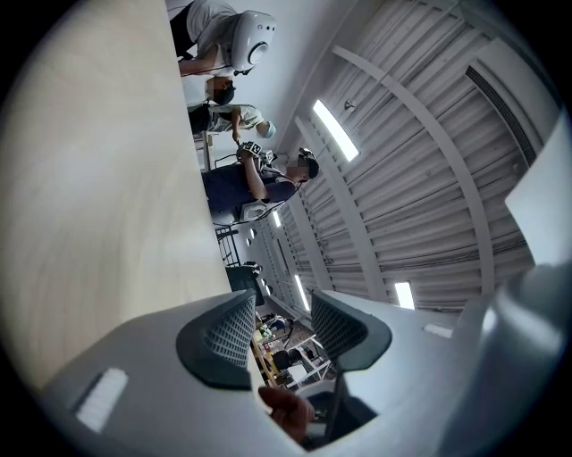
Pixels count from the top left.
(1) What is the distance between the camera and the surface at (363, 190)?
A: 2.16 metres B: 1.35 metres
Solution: A
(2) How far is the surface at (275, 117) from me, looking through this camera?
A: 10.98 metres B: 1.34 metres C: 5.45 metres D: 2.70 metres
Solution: D
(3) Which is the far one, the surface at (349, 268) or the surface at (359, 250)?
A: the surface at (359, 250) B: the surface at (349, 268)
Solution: B
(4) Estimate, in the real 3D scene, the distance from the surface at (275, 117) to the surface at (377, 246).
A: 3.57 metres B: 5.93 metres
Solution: A
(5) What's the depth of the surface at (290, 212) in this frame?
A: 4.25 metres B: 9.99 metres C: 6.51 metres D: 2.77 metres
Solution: A
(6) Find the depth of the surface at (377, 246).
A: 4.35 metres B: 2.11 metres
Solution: B
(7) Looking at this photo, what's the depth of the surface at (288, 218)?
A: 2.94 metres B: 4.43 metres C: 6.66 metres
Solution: B
